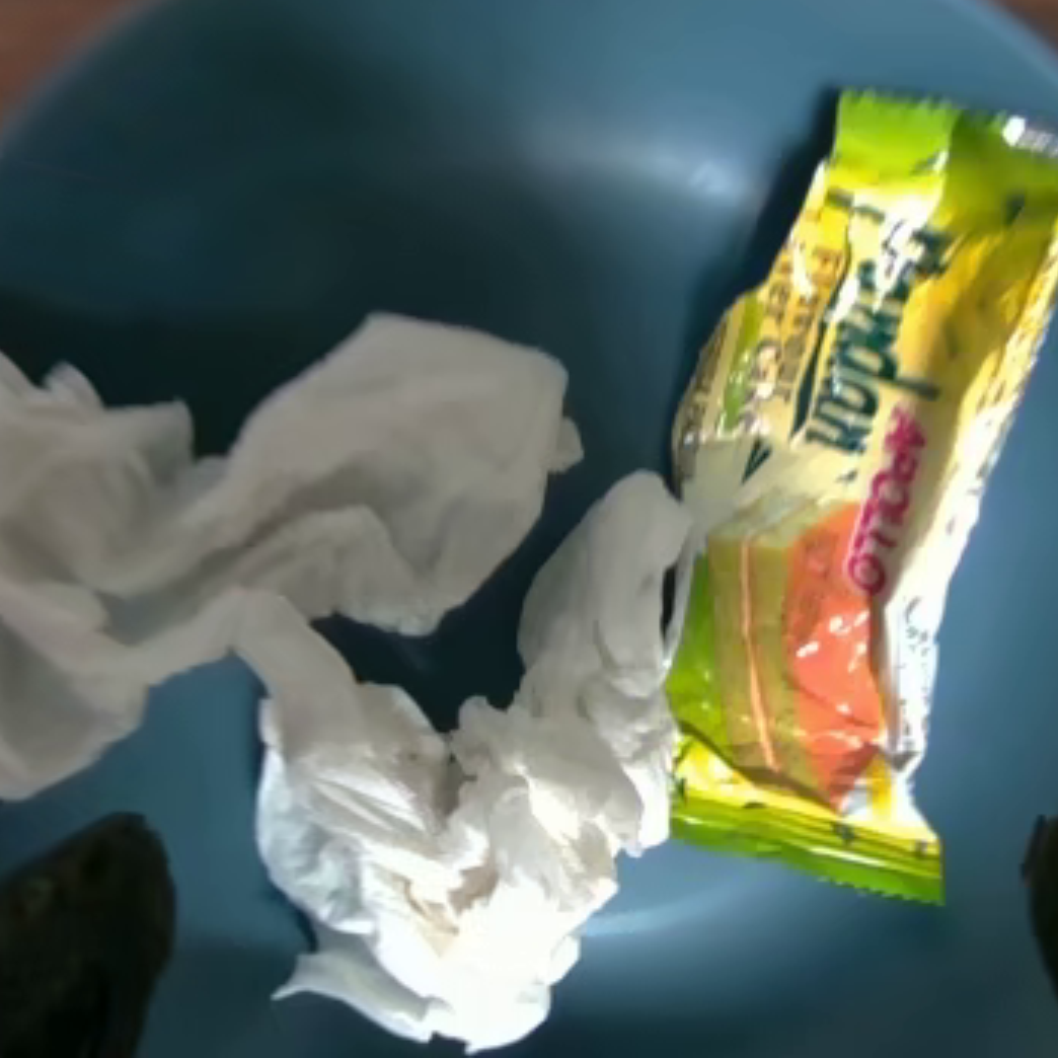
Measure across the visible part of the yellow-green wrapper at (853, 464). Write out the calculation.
Real span ≈ 12.7 cm
Edges: (764, 856), (936, 100)
Apparent span = sqrt((936 - 764)^2 + (856 - 100)^2) = 775 px
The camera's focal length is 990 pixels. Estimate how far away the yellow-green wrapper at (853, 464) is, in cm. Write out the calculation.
Depth = focal length * real span / apparent span = 990 * 12.7 / 775 = 16.2 cm
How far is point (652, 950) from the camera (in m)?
0.173
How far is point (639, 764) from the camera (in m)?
0.146
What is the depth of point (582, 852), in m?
0.144
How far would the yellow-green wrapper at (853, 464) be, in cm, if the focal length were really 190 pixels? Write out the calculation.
Depth = focal length * real span / apparent span = 190 * 12.7 / 775 = 3.1 cm
